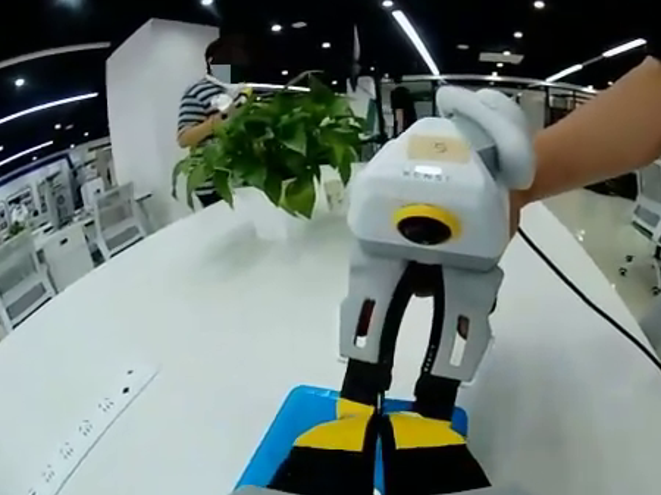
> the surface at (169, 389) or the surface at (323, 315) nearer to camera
The surface at (169, 389).
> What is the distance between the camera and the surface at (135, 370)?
311 millimeters.
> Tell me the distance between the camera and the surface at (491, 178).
107 millimeters.
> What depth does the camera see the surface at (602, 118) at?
145 millimeters.
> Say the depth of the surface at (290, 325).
369 millimeters.
